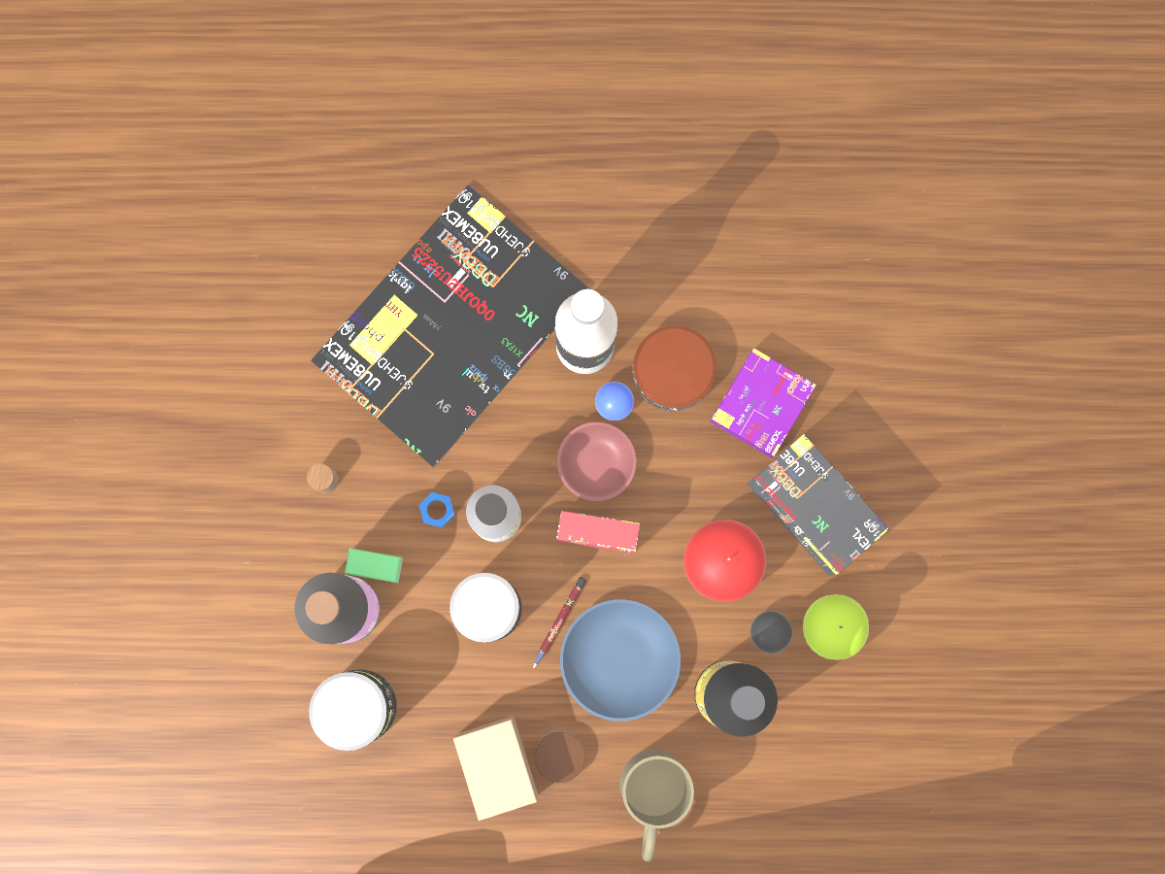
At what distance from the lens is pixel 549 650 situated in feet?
5.904

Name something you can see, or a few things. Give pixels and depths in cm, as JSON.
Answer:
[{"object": "can", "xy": [485, 607], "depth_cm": 168.2}]

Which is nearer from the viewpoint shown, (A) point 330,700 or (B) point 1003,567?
(A) point 330,700

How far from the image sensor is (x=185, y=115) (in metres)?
1.855

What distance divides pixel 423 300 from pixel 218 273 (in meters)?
0.216

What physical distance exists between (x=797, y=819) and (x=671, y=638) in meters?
0.223

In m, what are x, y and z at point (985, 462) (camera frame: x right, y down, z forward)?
(0.416, 0.027, 1.823)

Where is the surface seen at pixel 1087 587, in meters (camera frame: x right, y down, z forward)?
(0.518, 0.154, 1.811)

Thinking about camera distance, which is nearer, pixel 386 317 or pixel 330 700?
pixel 330 700

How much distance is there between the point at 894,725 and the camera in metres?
1.794

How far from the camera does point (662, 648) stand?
1790 millimetres

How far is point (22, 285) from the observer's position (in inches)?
72.23

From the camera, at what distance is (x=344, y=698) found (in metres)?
1.684

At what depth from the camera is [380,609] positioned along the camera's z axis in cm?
179.9

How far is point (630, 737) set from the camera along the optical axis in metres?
1.791

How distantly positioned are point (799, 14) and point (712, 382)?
0.411 metres

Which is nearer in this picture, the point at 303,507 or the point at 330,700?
the point at 330,700

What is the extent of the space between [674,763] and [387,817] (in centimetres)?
29.4
